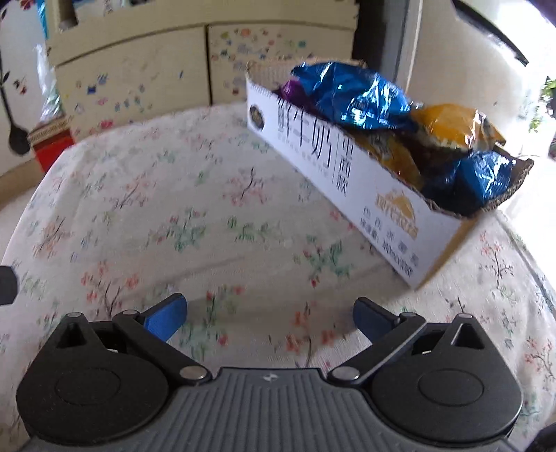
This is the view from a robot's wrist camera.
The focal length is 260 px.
i need the depth for the white cardboard box near (x=347, y=170)
I need it in inches. Roughly is fine.
Answer: about 7 in
For this image, is the camera closer to the surface at (x=419, y=283) or not, when compared with the surface at (x=164, y=105)?
Answer: yep
the surface at (x=176, y=176) vs the surface at (x=187, y=142), which is further away
Answer: the surface at (x=187, y=142)
